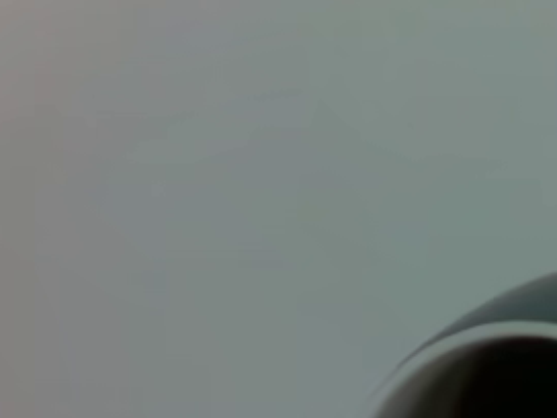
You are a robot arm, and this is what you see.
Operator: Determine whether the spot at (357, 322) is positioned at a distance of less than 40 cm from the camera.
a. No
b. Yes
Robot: b.
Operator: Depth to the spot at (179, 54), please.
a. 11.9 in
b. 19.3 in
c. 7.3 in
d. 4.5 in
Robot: a.
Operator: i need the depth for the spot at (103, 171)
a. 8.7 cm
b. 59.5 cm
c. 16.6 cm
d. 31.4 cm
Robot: d.
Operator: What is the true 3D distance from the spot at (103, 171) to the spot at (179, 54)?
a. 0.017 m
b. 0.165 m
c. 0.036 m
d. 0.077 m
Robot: c.
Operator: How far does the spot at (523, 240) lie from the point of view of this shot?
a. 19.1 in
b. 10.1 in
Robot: b.
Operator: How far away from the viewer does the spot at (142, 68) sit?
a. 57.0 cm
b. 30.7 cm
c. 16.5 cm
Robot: b.
